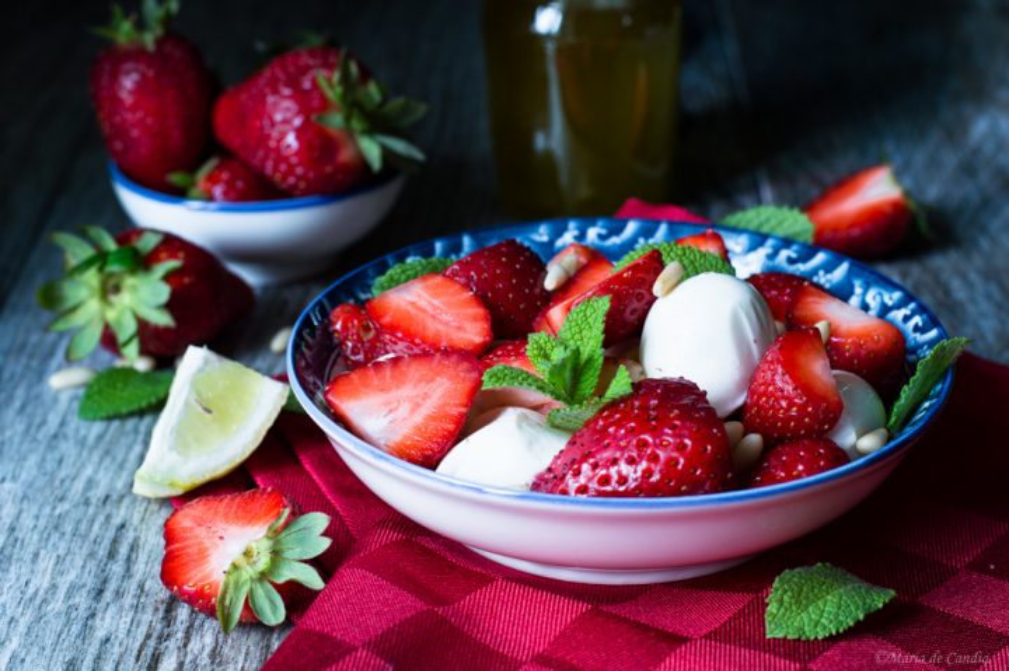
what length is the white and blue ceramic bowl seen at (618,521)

131 millimeters.

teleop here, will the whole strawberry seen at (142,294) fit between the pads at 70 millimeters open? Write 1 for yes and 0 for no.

1

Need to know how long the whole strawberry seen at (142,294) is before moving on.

61 millimeters.

